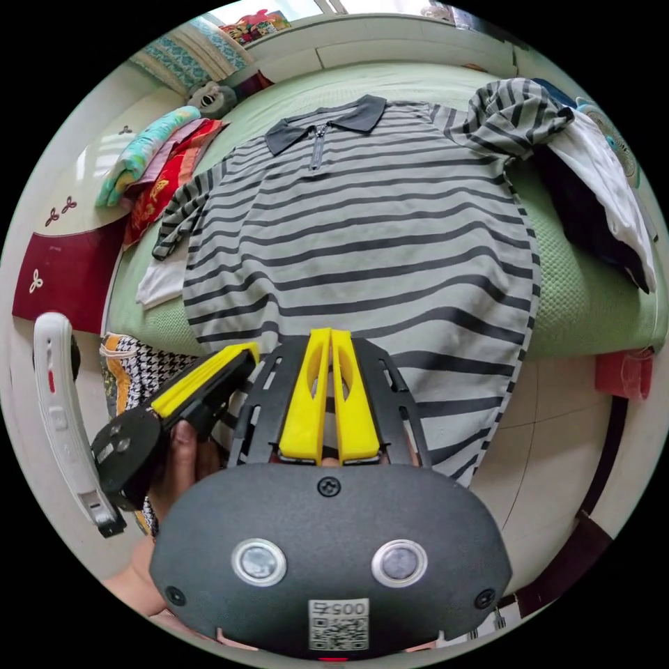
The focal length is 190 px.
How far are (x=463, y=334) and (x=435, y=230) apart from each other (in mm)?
103

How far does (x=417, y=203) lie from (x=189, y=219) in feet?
1.157

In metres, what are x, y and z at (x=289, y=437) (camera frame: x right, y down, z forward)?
(-0.017, 0.034, 0.062)

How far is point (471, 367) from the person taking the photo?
0.438 ft

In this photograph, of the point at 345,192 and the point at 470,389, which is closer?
the point at 470,389

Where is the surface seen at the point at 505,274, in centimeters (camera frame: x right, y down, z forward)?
(14.7, -5.7, 12.6)

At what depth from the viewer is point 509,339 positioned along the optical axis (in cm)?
13.0

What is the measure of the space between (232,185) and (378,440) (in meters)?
0.410

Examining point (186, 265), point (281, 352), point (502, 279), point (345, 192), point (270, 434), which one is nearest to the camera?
point (270, 434)

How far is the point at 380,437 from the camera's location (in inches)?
2.49

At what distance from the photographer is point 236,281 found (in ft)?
0.753

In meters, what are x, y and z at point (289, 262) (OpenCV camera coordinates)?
(-0.053, -0.087, 0.206)

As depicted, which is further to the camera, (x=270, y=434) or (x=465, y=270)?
(x=465, y=270)

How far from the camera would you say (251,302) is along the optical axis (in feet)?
0.709

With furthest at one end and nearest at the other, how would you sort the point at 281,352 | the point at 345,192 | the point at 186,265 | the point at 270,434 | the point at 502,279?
the point at 186,265, the point at 345,192, the point at 502,279, the point at 281,352, the point at 270,434

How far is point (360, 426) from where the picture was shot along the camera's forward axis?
6.7cm

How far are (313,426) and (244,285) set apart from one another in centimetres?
21.2

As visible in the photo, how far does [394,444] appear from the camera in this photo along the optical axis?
0.199 ft

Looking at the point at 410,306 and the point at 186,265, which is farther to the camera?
the point at 186,265

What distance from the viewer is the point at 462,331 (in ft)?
0.425

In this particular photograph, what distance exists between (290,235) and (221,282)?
0.117 meters

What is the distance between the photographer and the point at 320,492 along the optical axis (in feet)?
0.144
